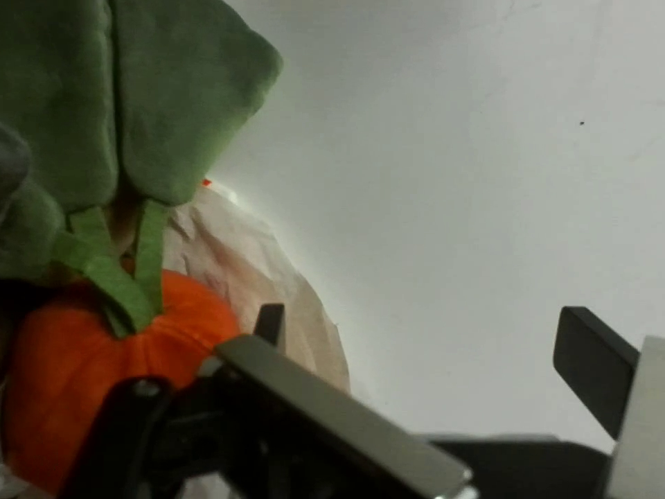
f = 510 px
Question: How far does the orange-red pumpkin @ (x=89, y=366) lie from the point of view of this shot? Answer in m. A rough figure will do.
Answer: Around 0.15m.

Question: Has the surface at (x=46, y=263) got more than 0.1m of space between it and the camera? Answer yes or no.
Answer: Yes.

Question: How far is it from the surface at (x=46, y=263) over to the surface at (x=118, y=334)? Answer in m. A rough figure will do.
Answer: Around 0.03m.

Question: Say the depth of the surface at (x=298, y=55). Answer in m. A rough figure will do.
Answer: Around 0.22m.

Question: The surface at (x=329, y=83) or the surface at (x=118, y=334), which one's closer?
Answer: The surface at (x=118, y=334).

Question: Given the surface at (x=430, y=101) and the surface at (x=165, y=50), return the one farther from the camera.
Answer: The surface at (x=430, y=101).

Question: please estimate depth for the surface at (x=637, y=79)
Answer in m. A rough figure will do.
Answer: Around 0.19m.

